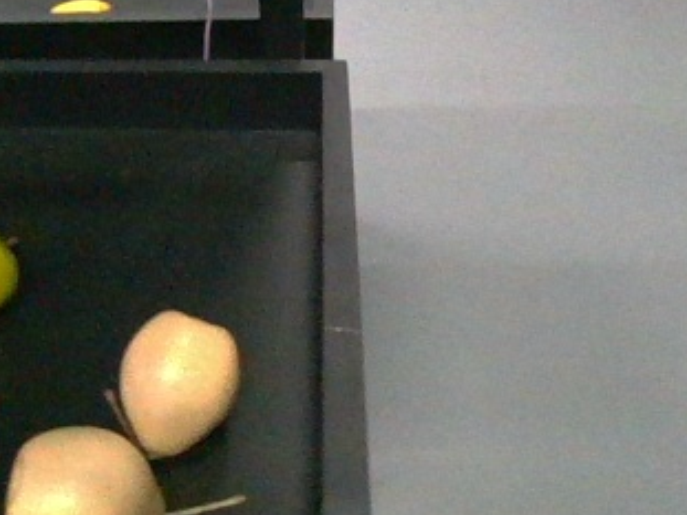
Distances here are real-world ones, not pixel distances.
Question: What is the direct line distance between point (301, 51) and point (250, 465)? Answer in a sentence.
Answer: Measured point to point, point (301, 51) and point (250, 465) are 465 millimetres apart.

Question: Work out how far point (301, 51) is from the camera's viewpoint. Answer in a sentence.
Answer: Point (301, 51) sits 889 millimetres from the camera.

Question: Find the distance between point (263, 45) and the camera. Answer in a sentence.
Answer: The z-distance from the camera to point (263, 45) is 888 millimetres.

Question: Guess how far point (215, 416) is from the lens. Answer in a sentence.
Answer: Measured from the camera, point (215, 416) is 572 millimetres away.

